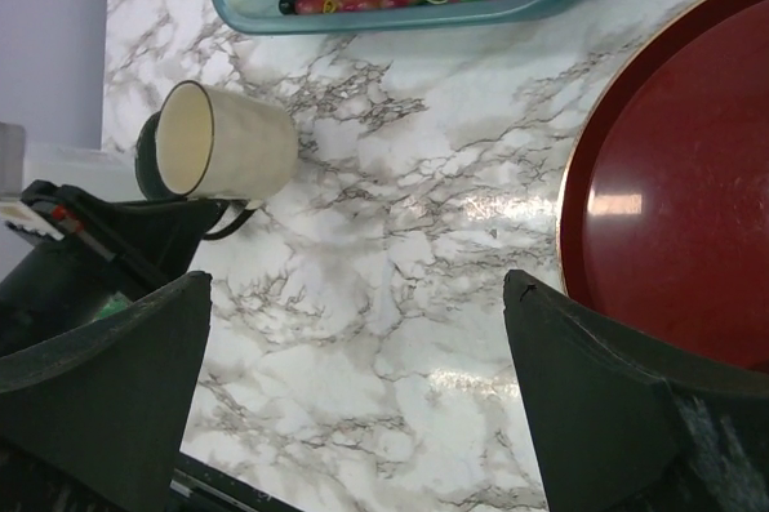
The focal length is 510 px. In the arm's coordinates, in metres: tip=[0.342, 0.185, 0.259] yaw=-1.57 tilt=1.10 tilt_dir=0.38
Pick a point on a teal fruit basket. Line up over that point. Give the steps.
Teal fruit basket: pixel (248, 10)
Spot straight below the gripper: (568, 274)
Gap right in the image: about -0.252 m
Gap up in the image: about 0.239 m
Image right, in the arm's axes = (cos(yaw), sin(yaw)) = (cos(-1.57), sin(-1.57)) = (0.001, -1.000)
Image up, in the arm's axes = (-sin(yaw), cos(yaw)) = (1.000, 0.001)
Move = gap right * image right + gap up * image up = -0.252 * (0.001, -1.000) + 0.239 * (1.000, 0.001) = (0.239, 0.252) m
Target = tip + move = (0.342, 0.185) + (0.239, 0.252) = (0.581, 0.437) m
Distance to move = sqrt(0.239^2 + 0.252^2) = 0.347 m
Already lined up (within 0.02 m)? 0.347 >= 0.02, so no
